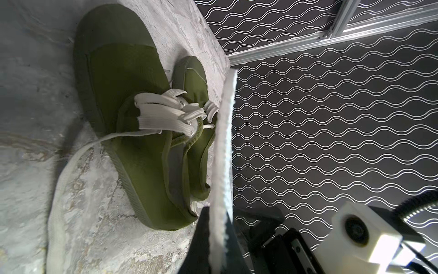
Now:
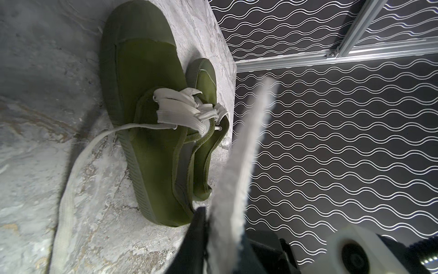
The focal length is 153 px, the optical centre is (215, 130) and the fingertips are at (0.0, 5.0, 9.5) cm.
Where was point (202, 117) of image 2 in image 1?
[187, 117]
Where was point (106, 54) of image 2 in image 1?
[79, 65]
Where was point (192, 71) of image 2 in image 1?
[179, 70]
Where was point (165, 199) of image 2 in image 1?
[159, 205]
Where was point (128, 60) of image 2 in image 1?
[102, 68]
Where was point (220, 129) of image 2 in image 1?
[212, 127]
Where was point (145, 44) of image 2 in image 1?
[120, 50]
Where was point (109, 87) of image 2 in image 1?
[84, 98]
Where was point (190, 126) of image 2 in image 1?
[174, 130]
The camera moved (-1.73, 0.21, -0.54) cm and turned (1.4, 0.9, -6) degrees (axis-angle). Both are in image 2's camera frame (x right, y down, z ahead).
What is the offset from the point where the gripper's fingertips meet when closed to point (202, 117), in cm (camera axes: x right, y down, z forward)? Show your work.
Match in image 1: (187, 117)
Lens distortion: small
Without the rotation = (187, 117) rotated by (-1.4, -0.9, 6) degrees = (186, 118)
Parallax in x = 186 − 202 = -16 px
Pixels from centre = 186 − 215 = -29 px
Depth = (focal length × move right − pixels from centre × move ahead) / parallax = (153 × (-1.73) − (-29) × (-0.54)) / (-16) = (-264.69 − 15.66) / (-16) = -280.35 / (-16) = 17.5 cm
Right of the camera = (x − centre x) × depth / focal length = (202 − 215) × 17.5 / 153 = -1.5 cm
Down from the camera = (y − centre y) × depth / focal length = (117 − 130) × 17.5 / 153 = -1.5 cm
Offset = (right, down, depth) − fingertips = (-1.5, -1.5, 17.5) − (0.0, 5.0, 9.5) = (-1.5, -6.5, 8.0) cm
Between the fingers? no
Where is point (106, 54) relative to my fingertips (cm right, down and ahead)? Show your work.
Match in image 1: (79, 65)
Lens distortion: small
Without the rotation = (79, 65) rotated by (-1.4, -0.9, 6) degrees = (84, 55)
Parallax in x = 84 − 106 = -22 px
Pixels from centre = 84 − 215 = -131 px
Depth = (focal length × move right − pixels from centre × move ahead) / parallax = (153 × (-1.73) − (-131) × (-0.54)) / (-22) = (-264.69 − 70.74) / (-22) = -335.43 / (-22) = 15.2 cm
Right of the camera ≈ -10.8 cm
Down from the camera ≈ -7.0 cm
Offset = (right, down, depth) − fingertips = (-10.8, -7.0, 15.2) − (0.0, 5.0, 9.5) = (-10.8, -12.0, 5.7) cm
Between the fingers? no
